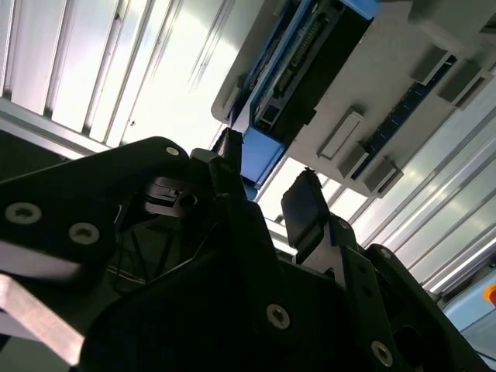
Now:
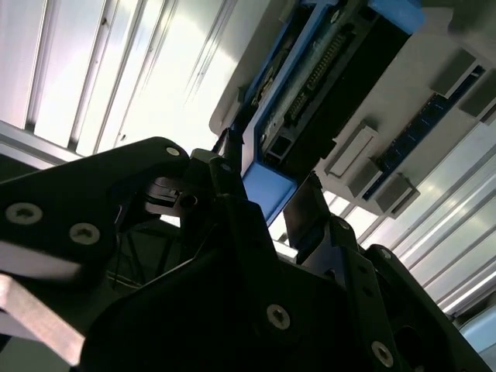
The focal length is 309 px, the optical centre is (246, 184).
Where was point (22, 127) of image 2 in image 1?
[40, 113]
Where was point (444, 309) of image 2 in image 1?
[430, 290]
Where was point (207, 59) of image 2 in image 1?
[209, 50]
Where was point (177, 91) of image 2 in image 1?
[182, 80]
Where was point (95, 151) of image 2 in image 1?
[106, 136]
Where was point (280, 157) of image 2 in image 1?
[270, 123]
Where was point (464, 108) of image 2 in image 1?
[442, 95]
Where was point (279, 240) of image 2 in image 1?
[275, 220]
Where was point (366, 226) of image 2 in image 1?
[357, 208]
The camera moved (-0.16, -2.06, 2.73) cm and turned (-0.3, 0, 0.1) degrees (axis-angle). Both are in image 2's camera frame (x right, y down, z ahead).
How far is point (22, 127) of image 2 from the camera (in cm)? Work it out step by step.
Match in image 1: (40, 113)
Lens distortion: small
Without the rotation = (40, 113) rotated by (0.3, 0, -0.1) degrees = (40, 112)
Parallax in x = 40 − 22 = 18 px
Pixels from centre = 40 − 246 = -206 px
Depth = (focal length × move right − pixels from centre × move ahead) / parallax = (309 × (-0.16) − (-206) × 2.73) / 18 = (-49.44 − (-562.38)) / 18 = 512.94 / 18 = 28.5 cm
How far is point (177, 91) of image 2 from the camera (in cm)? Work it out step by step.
Match in image 1: (182, 80)
Lens distortion: small
Without the rotation = (182, 80) rotated by (0.3, 0, -0.1) degrees = (182, 78)
Parallax in y = 78 − 91 = -13 px
Pixels from centre = 78 − 184 = -106 px
Depth = (focal length × move down − pixels from centre × move ahead) / parallax = (309 × (-2.06) − (-106) × 2.73) / (-13) = (-636.54 − (-289.38)) / (-13) = -347.16 / (-13) = 26.7 cm
